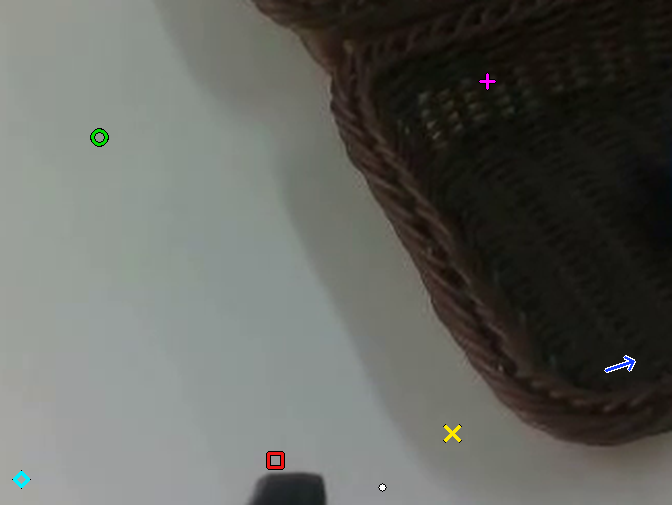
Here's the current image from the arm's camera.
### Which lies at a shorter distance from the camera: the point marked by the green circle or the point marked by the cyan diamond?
the point marked by the cyan diamond

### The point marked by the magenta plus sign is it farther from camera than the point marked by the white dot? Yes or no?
yes

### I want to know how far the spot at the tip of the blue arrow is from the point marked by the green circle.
around 248 mm

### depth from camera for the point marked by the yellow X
around 451 mm

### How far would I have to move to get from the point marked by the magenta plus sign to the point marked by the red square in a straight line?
around 175 mm

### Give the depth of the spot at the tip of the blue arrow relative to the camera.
around 450 mm

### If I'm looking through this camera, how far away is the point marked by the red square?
around 448 mm

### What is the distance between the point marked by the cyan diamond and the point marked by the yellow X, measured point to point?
around 152 mm

